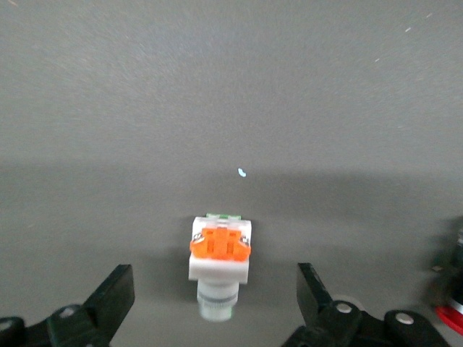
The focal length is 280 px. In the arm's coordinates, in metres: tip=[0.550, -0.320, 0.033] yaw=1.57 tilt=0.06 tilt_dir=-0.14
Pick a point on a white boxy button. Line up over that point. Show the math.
White boxy button: at (221, 269)
Spot straight below the gripper: (217, 274)
Gap right in the image: about 0.003 m
Gap up in the image: about 0.003 m
Image right, in the arm's axes = (cos(yaw), sin(yaw)) = (cos(1.57), sin(1.57)) = (0.001, 1.000)
Image up, in the arm's axes = (-sin(yaw), cos(yaw)) = (-1.000, 0.001)
Move = gap right * image right + gap up * image up = 0.003 * (0.001, 1.000) + 0.003 * (-1.000, 0.001) = (-0.003, 0.003) m
New position = tip + move = (0.550, -0.320) + (-0.003, 0.003) = (0.547, -0.317) m
Distance to move = sqrt((-0.003)^2 + 0.003^2) = 0.004 m
Lined up before the move (within 0.02 m)? 0.004 < 0.02, so yes
